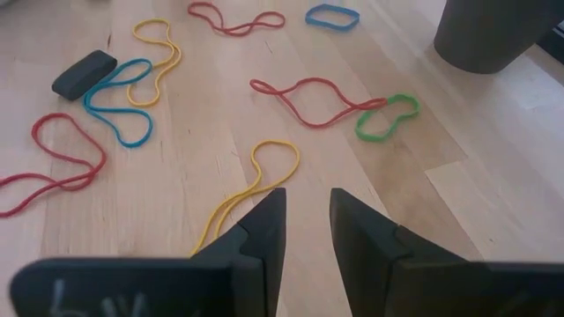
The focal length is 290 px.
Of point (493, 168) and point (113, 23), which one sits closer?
point (493, 168)

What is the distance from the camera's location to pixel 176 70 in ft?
0.940

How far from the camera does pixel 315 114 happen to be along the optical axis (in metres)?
0.264

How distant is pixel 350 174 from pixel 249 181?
80 millimetres

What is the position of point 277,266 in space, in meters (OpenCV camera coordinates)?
(-0.001, 0.030, 0.079)

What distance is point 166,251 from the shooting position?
189 millimetres

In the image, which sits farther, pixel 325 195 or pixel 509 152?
pixel 509 152

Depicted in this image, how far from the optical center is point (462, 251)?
200mm

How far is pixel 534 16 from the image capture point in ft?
0.807

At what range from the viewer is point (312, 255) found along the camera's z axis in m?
0.192

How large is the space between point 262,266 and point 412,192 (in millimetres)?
199

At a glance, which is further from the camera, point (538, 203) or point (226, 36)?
point (226, 36)

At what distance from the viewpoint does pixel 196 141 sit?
24.0cm

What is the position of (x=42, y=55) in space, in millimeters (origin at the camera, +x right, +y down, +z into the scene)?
(-244, -105, 289)

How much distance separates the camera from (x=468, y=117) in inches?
10.70

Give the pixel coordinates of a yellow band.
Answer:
(258,180)

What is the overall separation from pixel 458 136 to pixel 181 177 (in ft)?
0.799

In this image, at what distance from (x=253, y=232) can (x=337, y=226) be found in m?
0.035
